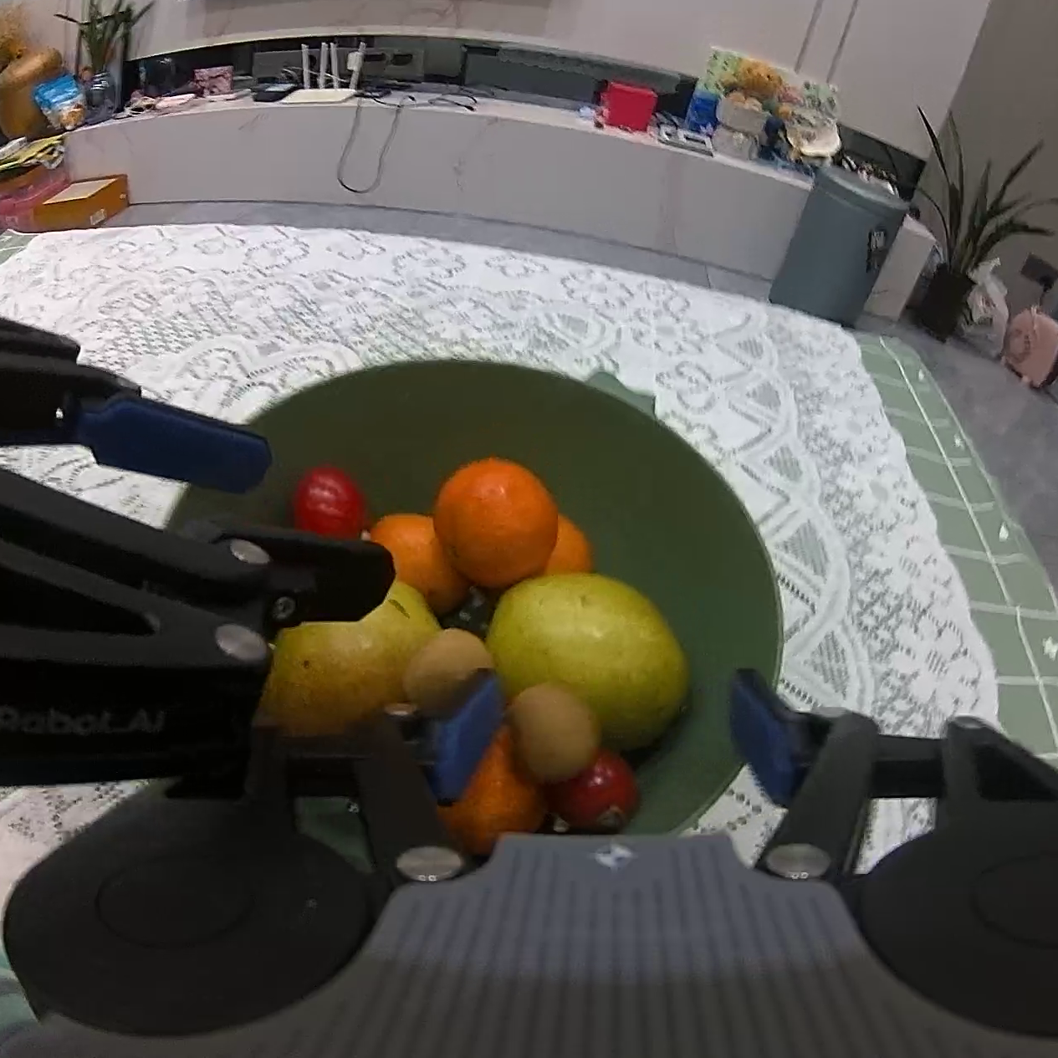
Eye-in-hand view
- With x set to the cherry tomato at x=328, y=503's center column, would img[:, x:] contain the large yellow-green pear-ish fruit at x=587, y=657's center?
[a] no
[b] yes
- b
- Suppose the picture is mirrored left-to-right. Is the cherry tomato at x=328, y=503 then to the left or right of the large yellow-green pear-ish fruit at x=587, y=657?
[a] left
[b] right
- b
